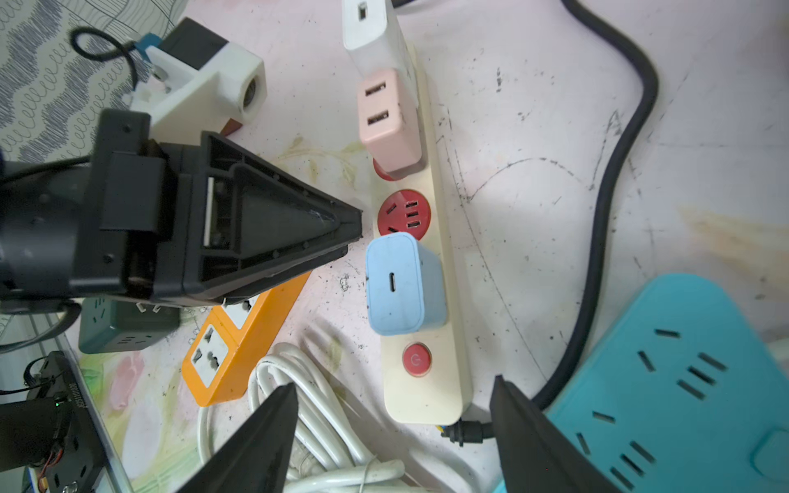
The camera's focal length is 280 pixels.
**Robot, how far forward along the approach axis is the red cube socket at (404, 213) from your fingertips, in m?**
0.106m from the fingertips.

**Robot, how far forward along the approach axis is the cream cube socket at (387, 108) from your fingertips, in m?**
0.098m from the fingertips.

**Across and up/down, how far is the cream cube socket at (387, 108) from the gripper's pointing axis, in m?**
Go 0.003m to the left and 0.081m up.

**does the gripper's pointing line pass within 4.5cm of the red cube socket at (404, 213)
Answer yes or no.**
Yes.

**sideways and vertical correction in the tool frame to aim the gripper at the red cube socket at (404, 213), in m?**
The gripper should go 0.007m to the right and 0.023m up.

